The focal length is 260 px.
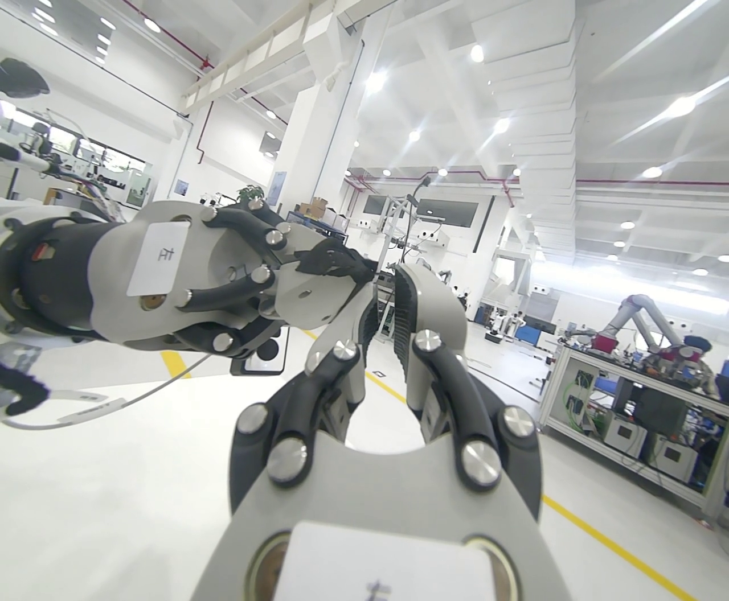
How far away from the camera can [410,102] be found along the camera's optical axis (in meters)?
5.798

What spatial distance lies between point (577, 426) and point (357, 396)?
3348mm

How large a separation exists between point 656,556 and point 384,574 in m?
2.503

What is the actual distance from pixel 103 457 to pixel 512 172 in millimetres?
7442

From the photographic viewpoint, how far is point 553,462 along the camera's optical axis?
205.3 cm

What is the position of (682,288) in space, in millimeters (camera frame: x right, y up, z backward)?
(7005, -163, -5998)

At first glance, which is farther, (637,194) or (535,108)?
(637,194)

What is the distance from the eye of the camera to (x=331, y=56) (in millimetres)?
4538

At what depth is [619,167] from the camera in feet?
17.244

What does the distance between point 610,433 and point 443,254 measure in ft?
18.843

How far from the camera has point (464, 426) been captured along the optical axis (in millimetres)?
62

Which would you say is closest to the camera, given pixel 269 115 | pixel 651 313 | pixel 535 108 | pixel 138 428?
pixel 138 428

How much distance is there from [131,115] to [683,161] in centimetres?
1214.5

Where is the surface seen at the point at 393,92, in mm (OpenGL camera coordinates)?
(166, 4272, -5720)

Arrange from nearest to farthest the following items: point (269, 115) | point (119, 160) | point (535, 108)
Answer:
point (535, 108), point (119, 160), point (269, 115)

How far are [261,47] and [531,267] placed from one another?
28.955 ft

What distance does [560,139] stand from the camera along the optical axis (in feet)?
15.471

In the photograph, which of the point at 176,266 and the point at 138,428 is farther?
the point at 138,428

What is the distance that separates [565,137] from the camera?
15.209ft

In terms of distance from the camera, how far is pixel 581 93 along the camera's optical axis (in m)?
4.386

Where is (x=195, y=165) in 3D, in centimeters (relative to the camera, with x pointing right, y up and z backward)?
(-548.3, 332.0, -728.5)

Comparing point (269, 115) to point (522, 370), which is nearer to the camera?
point (522, 370)

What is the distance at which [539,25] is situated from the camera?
137.89 inches
